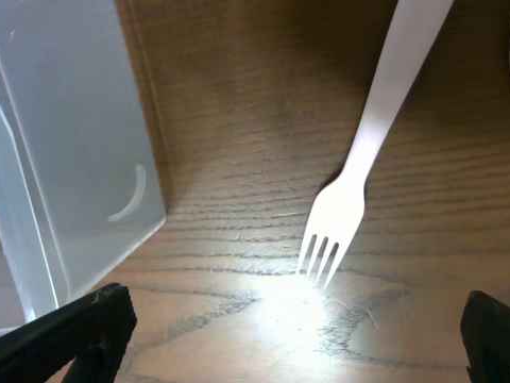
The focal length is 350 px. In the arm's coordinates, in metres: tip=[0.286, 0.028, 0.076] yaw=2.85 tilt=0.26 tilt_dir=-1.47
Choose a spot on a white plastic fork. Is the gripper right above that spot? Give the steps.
White plastic fork: pixel (336, 213)
Going straight down, the gripper lands at: (309, 225)
Offset right in the image: about 0.013 m
Offset up in the image: about 0.008 m
Image right, in the arm's axes = (cos(yaw), sin(yaw)) = (cos(2.85), sin(2.85)) = (-0.958, 0.287)
Image up, in the arm's axes = (-sin(yaw), cos(yaw)) = (-0.287, -0.958)
Move = offset right * image right + offset up * image up = 0.013 * (-0.958, 0.287) + 0.008 * (-0.287, -0.958) = (-0.015, -0.004) m
Goal = tip + move = (0.286, 0.028) + (-0.015, -0.004) = (0.271, 0.024) m
Distance to move = sqrt((-0.015)^2 + (-0.004)^2) = 0.016 m
Lined up (within 0.02 m)? 0.016 < 0.02, so yes
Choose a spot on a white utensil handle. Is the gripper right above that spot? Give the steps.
White utensil handle: pixel (419, 16)
Going straight down, the gripper lands at: (309, 225)
Offset right in the image: about 0.045 m
Offset up in the image: about 0.099 m
Image right, in the arm's axes = (cos(yaw), sin(yaw)) = (cos(2.85), sin(2.85)) = (-0.958, 0.287)
Image up, in the arm's axes = (-sin(yaw), cos(yaw)) = (-0.287, -0.958)
Move = offset right * image right + offset up * image up = 0.045 * (-0.958, 0.287) + 0.099 * (-0.287, -0.958) = (-0.072, -0.082) m
Goal = tip + move = (0.286, 0.028) + (-0.072, -0.082) = (0.214, -0.054) m
Distance to move = sqrt((-0.072)^2 + (-0.082)^2) = 0.109 m
Lined up (within 0.02 m)? 0.109 >= 0.02, so no
